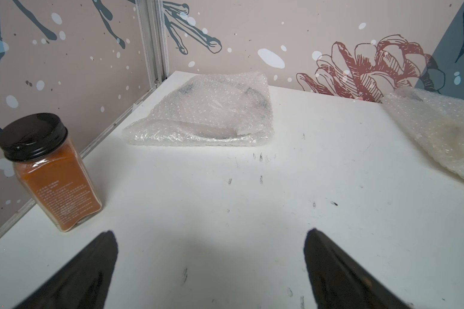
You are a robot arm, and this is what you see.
what length is the orange spice jar
I need it in cm.
Answer: 11.0 centimetres or so.
